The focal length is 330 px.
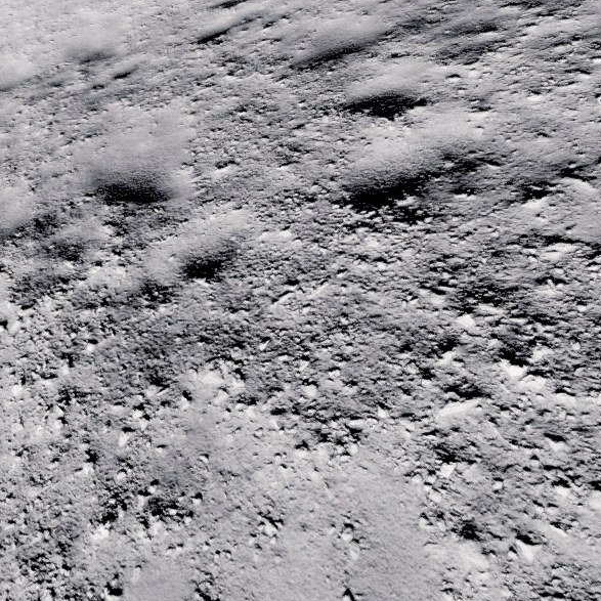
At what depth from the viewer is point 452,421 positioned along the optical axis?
1.46 meters

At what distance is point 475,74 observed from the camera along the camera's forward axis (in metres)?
2.69

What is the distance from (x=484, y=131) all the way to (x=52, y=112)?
17.6ft

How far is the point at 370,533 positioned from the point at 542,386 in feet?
3.15

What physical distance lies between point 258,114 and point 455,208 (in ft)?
7.21

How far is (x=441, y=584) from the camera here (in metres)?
1.19

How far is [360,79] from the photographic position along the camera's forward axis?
3078 millimetres

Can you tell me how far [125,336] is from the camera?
7.16 feet

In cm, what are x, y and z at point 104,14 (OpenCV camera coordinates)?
(-357, -521, 592)

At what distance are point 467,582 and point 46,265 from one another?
343 cm

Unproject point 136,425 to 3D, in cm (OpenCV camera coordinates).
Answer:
(-92, 70, 182)

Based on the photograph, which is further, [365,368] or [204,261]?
[204,261]

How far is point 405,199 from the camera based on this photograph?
2221 mm

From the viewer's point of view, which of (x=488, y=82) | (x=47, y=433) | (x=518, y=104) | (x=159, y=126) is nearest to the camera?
(x=47, y=433)

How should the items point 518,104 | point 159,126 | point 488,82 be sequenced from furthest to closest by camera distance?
point 159,126 > point 488,82 > point 518,104

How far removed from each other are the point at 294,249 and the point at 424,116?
1.54m

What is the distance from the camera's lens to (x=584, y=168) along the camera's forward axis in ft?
6.44

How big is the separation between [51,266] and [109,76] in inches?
142

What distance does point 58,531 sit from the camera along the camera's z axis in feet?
5.29

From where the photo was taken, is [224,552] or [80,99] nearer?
[224,552]

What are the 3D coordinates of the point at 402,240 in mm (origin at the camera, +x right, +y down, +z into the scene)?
(636, -377, 2055)

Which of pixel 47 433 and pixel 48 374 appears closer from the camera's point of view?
pixel 47 433

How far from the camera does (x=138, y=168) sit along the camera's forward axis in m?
3.20
